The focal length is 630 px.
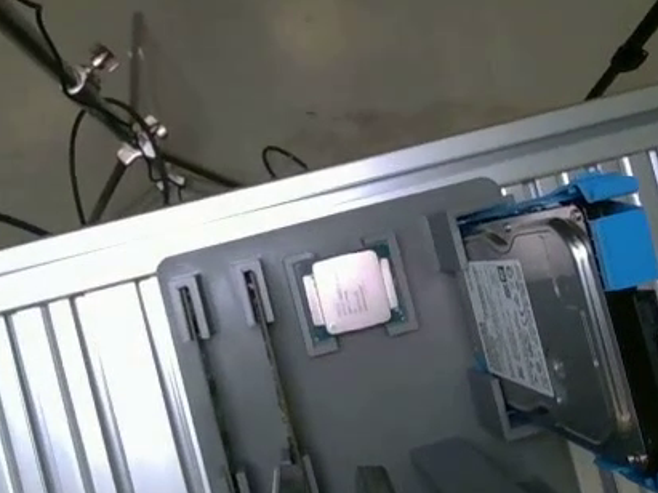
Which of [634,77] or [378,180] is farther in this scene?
[634,77]

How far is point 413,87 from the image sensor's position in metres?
1.269

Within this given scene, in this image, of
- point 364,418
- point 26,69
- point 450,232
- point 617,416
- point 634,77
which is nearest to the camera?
point 617,416

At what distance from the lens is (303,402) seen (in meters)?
0.361

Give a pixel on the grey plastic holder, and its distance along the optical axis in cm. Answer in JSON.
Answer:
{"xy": [409, 402], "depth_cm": 36.9}

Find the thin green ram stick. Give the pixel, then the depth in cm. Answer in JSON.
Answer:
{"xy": [276, 402], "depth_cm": 35.8}

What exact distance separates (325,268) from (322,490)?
128 millimetres

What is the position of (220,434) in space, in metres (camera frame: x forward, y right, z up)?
(0.349, -0.061, -0.106)

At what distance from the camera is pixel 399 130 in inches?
49.53

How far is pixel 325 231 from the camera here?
0.367 meters

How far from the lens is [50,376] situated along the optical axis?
35.3cm

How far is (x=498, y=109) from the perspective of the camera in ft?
4.212

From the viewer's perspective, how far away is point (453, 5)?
4.242ft

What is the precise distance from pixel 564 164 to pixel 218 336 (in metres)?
0.233

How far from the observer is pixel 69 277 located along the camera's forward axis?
35.8cm

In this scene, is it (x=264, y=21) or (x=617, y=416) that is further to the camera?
(x=264, y=21)

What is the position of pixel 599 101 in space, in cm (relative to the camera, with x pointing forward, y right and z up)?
(40.0, 16.6, 8.9)

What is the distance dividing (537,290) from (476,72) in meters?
1.099

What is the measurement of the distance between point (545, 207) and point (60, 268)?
10.46 inches
